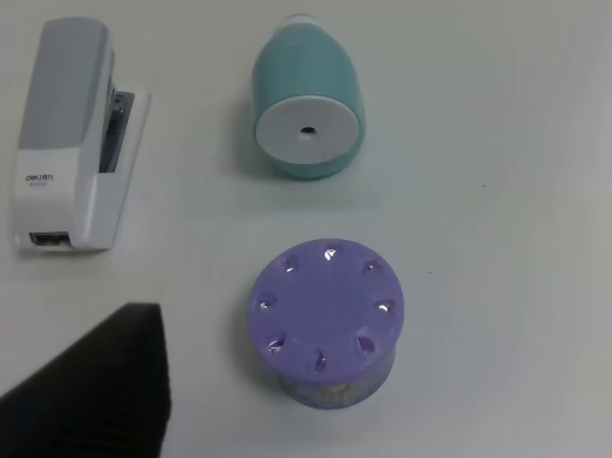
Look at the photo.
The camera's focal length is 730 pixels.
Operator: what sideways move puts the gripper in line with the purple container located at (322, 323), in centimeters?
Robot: Left 2.8 centimeters.
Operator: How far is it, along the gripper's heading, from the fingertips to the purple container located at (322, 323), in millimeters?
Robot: 194 millimeters.
